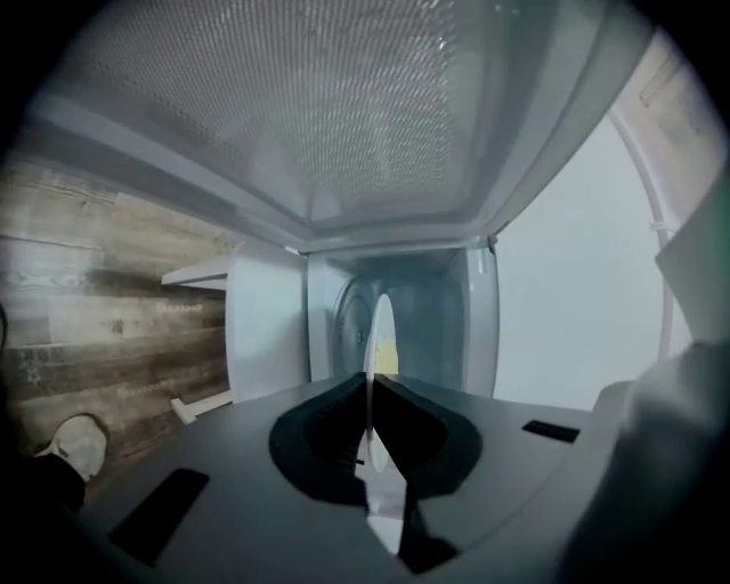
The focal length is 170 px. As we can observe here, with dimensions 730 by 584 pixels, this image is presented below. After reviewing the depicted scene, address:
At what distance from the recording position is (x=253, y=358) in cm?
16.2

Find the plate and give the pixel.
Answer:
(381, 331)

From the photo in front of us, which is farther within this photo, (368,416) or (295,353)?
(295,353)

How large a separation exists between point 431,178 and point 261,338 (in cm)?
22.0

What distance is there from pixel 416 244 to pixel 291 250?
16.5 centimetres

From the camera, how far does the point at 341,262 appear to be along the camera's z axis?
25.1 cm

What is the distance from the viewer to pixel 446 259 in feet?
0.72

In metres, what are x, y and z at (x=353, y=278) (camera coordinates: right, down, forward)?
(-0.027, -0.021, 0.307)

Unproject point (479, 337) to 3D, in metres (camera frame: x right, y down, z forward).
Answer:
(0.120, 0.051, 0.164)

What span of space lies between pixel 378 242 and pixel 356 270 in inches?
4.30

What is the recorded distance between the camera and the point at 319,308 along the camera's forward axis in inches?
9.30

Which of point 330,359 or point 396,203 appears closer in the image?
point 396,203

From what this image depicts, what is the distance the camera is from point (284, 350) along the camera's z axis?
0.20m

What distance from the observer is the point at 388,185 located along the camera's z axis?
0.341 feet

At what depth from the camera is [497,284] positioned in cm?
16.0

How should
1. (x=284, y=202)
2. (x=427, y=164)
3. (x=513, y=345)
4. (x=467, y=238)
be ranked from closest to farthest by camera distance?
(x=427, y=164) → (x=284, y=202) → (x=467, y=238) → (x=513, y=345)

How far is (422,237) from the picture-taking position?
178 millimetres

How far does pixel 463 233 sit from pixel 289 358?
0.26m
